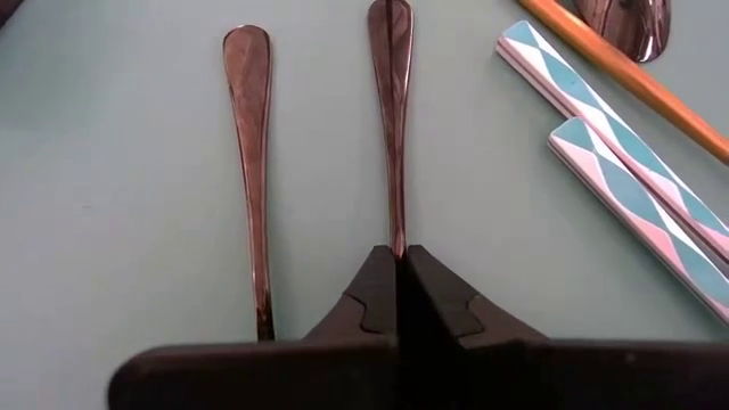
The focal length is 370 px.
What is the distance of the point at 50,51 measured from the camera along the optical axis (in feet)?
0.429

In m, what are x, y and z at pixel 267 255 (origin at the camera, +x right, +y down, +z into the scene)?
(-0.028, 0.015, 0.111)

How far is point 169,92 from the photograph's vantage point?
0.126m

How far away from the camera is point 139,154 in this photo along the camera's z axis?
0.394 feet

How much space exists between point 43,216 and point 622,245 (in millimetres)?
179

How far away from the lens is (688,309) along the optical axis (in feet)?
0.356

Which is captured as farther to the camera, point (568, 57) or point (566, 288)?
point (568, 57)

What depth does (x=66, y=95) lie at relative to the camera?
12.6 centimetres

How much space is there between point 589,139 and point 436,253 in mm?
61

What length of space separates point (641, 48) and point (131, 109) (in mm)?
179

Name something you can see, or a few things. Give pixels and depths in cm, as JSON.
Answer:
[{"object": "dark spoon", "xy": [390, 125], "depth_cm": 12.1}, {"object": "copper-coloured handle", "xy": [638, 85], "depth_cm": 12.3}]

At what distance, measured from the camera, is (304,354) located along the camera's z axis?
35 millimetres

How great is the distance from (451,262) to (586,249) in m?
0.042

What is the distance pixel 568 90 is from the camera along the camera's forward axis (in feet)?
0.393

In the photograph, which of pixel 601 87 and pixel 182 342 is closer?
pixel 182 342

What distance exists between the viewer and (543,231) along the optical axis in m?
0.115

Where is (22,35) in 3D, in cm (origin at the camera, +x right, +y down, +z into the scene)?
(-12.2, -6.0, 13.2)
